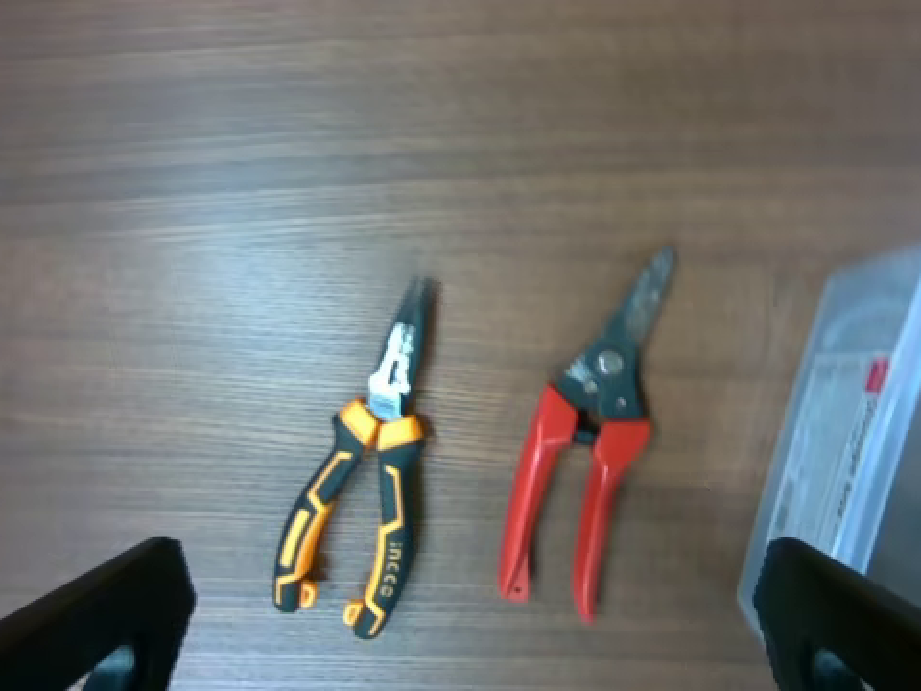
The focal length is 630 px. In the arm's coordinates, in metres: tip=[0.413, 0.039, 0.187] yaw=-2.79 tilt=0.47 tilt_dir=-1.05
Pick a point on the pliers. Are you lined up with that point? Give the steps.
Pliers: pixel (590, 405)
Going straight down, the gripper lands at: (511, 423)
Error right in the image ≈ 0.035 m
Error up in the image ≈ 0.009 m
Image right, in the arm's axes = (cos(yaw), sin(yaw)) = (cos(-2.79), sin(-2.79)) = (-0.939, -0.344)
Image up, in the arm's axes = (-sin(yaw), cos(yaw)) = (0.344, -0.939)
Move = error right * image right + error up * image up = 0.035 * (-0.939, -0.344) + 0.009 * (0.344, -0.939) = (-0.030, -0.020) m
New position = tip + move = (0.413, 0.039) + (-0.030, -0.020) = (0.383, 0.019) m
Distance to move = sqrt((-0.030)^2 + (-0.020)^2) = 0.036 m
Lined up (within 0.02 m)? 0.036 >= 0.02, so no
